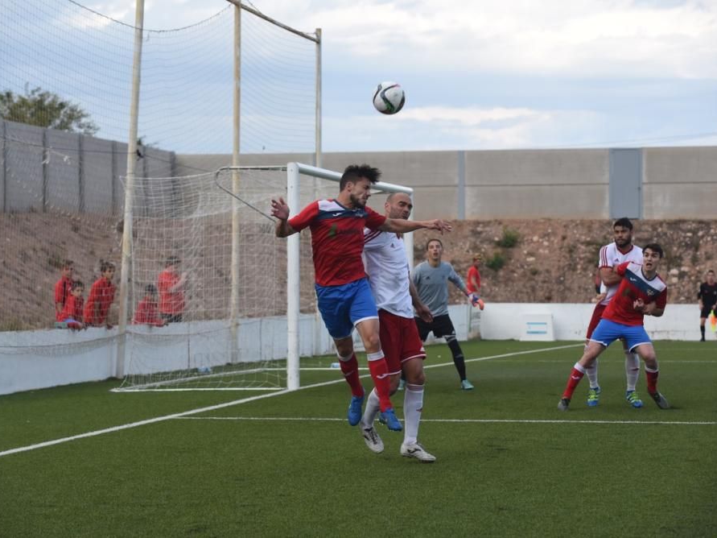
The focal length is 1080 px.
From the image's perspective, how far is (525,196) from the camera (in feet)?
162

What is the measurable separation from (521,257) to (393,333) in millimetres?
41518

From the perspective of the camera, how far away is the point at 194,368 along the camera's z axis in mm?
18475

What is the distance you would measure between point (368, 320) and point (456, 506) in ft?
7.92

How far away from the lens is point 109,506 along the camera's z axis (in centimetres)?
642

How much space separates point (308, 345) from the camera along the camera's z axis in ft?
73.9

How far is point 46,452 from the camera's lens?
28.8ft

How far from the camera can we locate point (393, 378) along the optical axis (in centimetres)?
879

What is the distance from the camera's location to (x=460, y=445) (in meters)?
8.92

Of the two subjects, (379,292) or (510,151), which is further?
(510,151)

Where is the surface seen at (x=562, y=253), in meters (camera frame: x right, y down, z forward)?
(9.25, -0.71, 49.18)

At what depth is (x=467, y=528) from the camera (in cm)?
571

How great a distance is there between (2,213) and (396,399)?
42.7ft

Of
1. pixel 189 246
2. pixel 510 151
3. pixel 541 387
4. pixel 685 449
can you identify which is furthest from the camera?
pixel 510 151

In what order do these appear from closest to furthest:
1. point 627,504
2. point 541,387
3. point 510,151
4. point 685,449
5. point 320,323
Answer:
point 627,504 → point 685,449 → point 541,387 → point 320,323 → point 510,151

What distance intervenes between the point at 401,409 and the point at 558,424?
2.13m

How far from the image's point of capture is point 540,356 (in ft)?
72.8

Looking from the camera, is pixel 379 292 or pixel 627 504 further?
pixel 379 292

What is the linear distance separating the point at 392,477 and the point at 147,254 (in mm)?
10699

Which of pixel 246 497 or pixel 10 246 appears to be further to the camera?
pixel 10 246

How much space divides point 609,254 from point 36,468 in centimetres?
651

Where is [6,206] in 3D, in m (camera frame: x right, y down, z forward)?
(-6.14, -1.09, 18.83)

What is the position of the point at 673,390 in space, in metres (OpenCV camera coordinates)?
(4.08, 1.57, 14.07)
